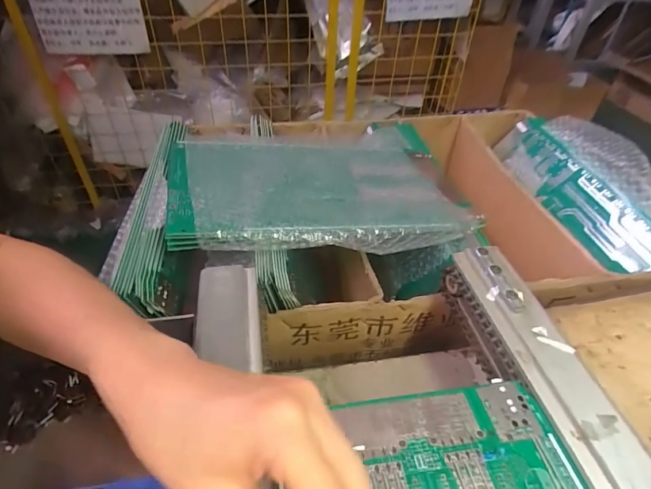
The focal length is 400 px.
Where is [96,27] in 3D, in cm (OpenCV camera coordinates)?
(-70.0, -66.3, 119.4)

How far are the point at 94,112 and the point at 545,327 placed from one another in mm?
1520

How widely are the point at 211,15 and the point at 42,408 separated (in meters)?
1.275

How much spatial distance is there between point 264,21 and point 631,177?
40.30 inches

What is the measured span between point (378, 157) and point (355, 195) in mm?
113

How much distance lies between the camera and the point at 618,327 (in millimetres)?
342

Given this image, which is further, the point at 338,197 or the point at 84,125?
the point at 84,125

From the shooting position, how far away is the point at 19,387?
1.033 feet

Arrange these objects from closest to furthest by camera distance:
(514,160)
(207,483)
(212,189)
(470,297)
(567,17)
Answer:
(207,483)
(470,297)
(212,189)
(514,160)
(567,17)

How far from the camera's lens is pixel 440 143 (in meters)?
0.738

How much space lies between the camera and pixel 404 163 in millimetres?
560

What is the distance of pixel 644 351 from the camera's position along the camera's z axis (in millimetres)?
326

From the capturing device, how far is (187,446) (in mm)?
156

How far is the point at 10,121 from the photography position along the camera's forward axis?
1362mm

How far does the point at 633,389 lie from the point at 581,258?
0.200 m

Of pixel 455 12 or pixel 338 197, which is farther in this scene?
pixel 455 12

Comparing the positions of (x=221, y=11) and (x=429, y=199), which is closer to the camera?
(x=429, y=199)

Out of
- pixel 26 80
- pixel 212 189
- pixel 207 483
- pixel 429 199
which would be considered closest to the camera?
pixel 207 483

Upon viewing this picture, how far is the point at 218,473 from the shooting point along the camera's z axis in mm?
153

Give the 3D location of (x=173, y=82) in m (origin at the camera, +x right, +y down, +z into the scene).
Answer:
(-0.577, -0.611, 1.486)

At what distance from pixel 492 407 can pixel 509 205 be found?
314 mm

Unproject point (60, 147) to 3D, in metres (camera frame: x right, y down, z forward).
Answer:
(-0.954, -0.348, 1.399)

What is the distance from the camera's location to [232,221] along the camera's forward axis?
398 millimetres
